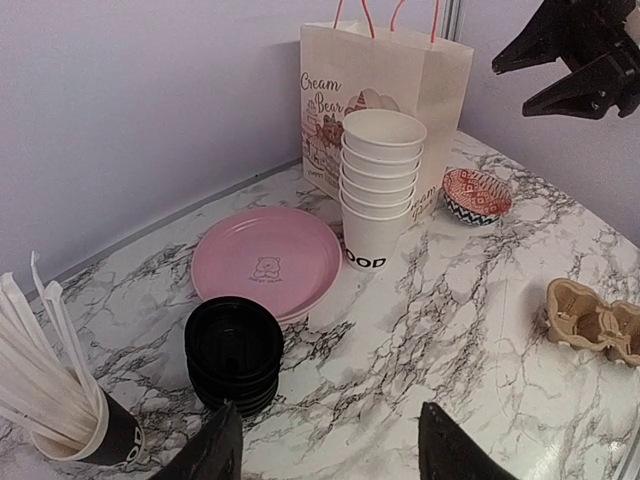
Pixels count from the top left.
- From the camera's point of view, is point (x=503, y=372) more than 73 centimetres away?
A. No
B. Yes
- A. No
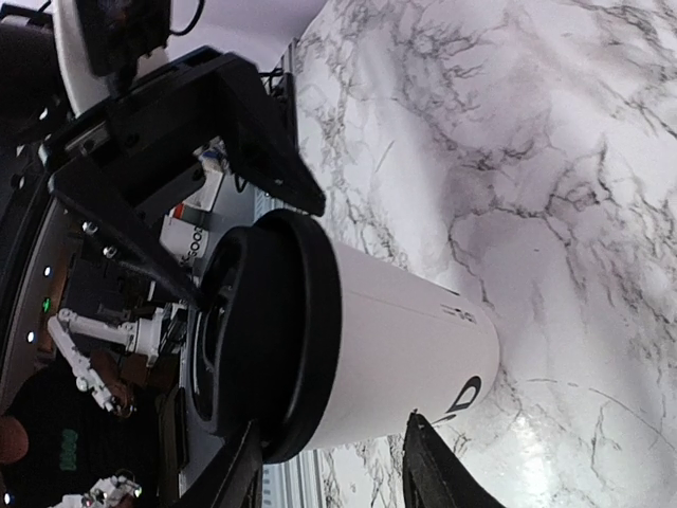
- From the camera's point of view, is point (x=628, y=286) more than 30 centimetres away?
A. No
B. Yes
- A. No
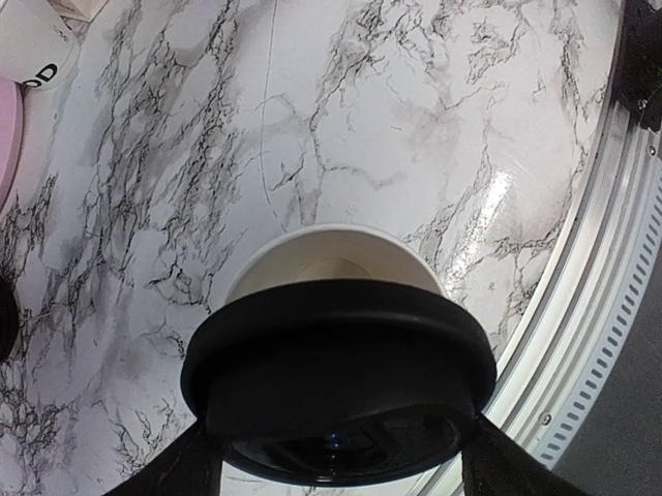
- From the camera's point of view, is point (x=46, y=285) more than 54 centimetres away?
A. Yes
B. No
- B. No
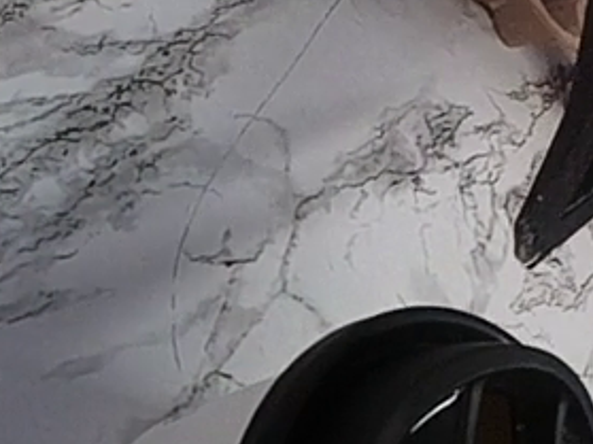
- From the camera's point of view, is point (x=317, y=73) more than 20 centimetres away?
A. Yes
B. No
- A. Yes
